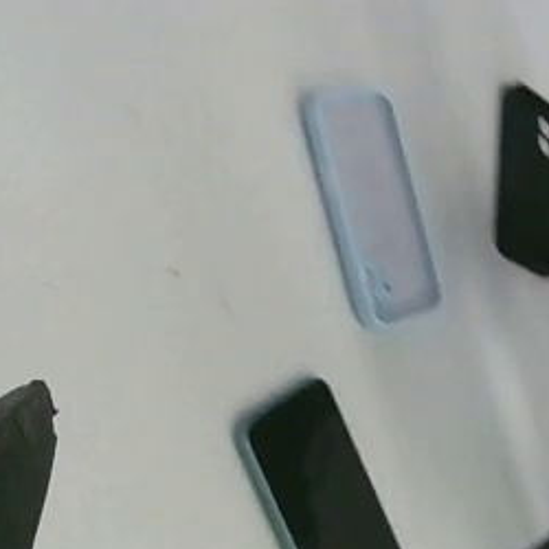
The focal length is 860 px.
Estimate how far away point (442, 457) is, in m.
0.553
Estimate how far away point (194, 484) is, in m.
0.424
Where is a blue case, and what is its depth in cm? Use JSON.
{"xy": [352, 126], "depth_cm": 55.0}
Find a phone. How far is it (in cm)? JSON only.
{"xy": [321, 506], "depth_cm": 47.1}
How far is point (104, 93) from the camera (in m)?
0.430
